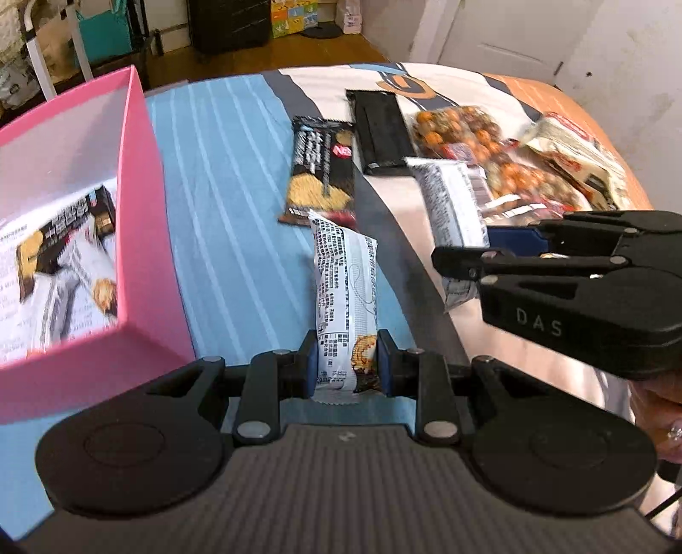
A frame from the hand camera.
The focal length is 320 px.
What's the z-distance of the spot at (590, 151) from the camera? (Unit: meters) Around 0.289 meters.
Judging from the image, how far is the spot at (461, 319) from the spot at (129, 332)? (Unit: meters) Around 0.210 meters.
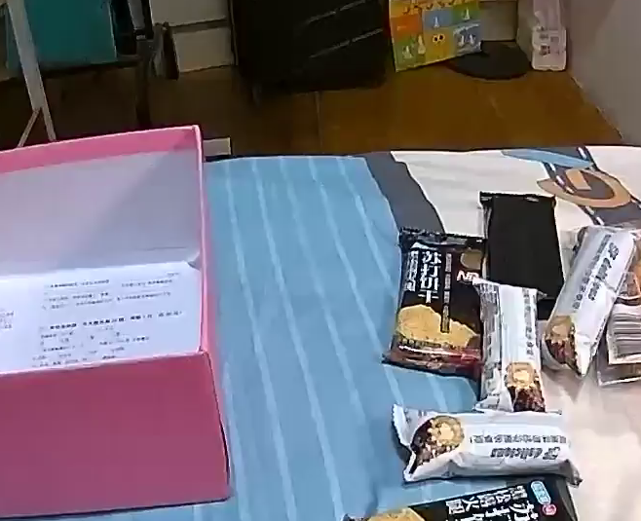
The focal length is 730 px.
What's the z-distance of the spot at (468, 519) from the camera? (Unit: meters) Around 0.328 meters.
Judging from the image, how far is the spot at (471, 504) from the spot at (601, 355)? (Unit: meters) Around 0.131 meters.
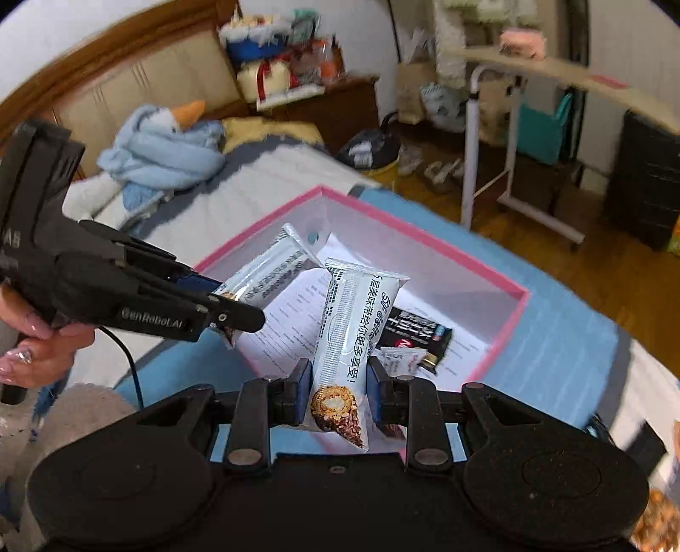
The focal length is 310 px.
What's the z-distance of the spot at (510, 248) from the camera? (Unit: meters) Around 0.964 meters.
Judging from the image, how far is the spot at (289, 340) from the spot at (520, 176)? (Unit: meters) Around 1.305 meters.
